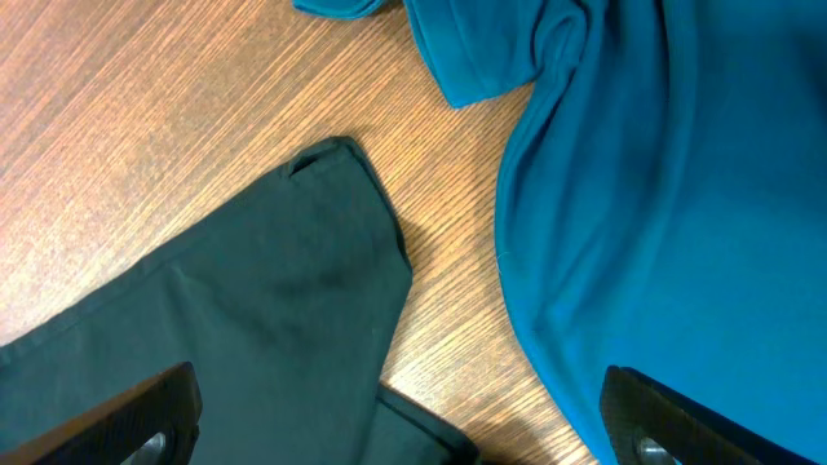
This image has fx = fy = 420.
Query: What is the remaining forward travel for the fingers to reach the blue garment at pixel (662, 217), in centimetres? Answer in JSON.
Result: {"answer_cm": 12.3}
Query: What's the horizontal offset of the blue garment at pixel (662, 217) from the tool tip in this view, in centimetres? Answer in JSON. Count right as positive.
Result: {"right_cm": 12.7}
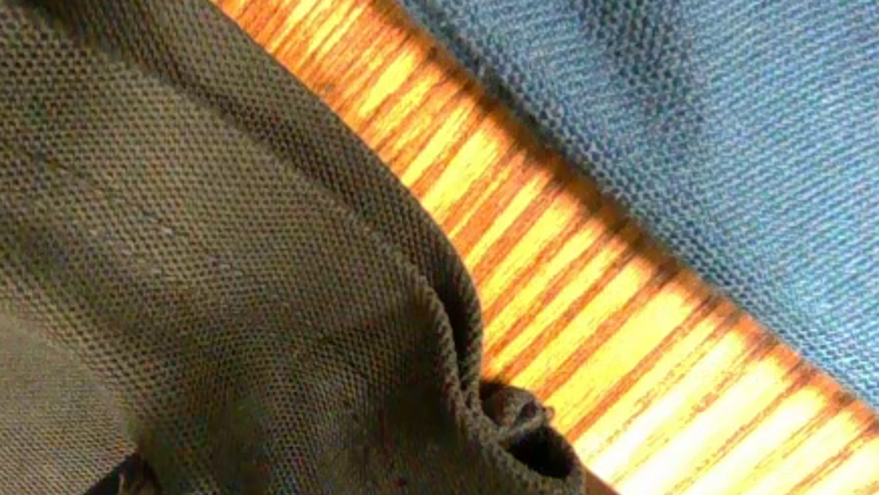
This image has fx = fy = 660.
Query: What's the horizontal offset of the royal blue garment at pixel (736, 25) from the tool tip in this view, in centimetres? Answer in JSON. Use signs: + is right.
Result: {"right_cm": 4.2}
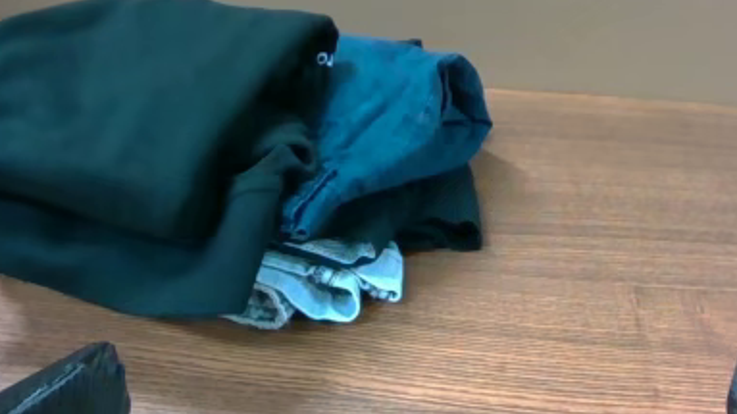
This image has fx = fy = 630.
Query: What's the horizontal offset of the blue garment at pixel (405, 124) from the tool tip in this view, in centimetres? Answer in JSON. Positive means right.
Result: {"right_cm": -1.7}
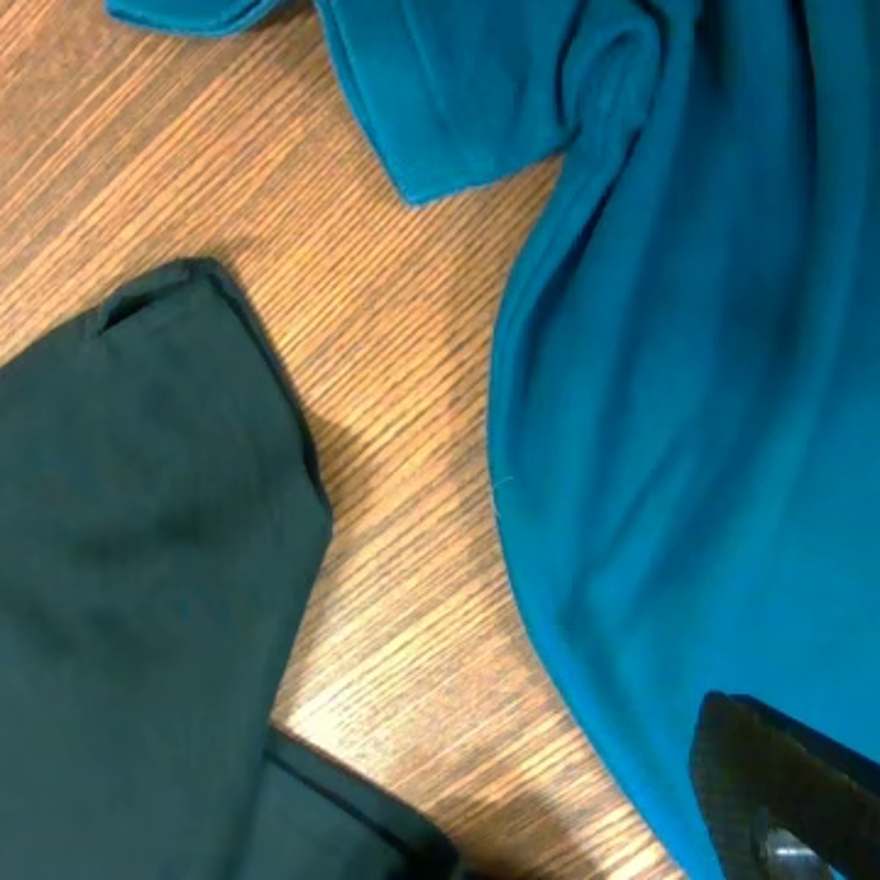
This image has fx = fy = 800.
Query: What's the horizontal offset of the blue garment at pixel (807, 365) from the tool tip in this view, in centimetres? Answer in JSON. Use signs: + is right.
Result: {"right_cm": 12.6}
